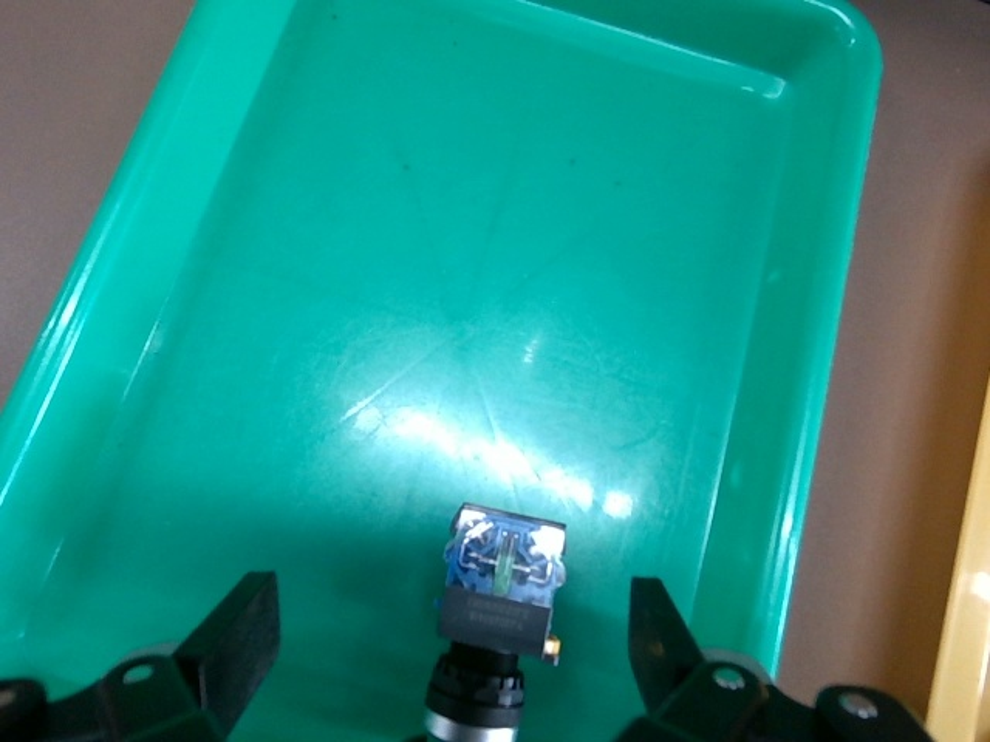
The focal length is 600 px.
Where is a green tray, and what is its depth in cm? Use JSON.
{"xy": [424, 255], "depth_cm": 22.9}
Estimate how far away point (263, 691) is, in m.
0.195
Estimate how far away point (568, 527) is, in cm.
21.2
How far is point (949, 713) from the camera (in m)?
0.179
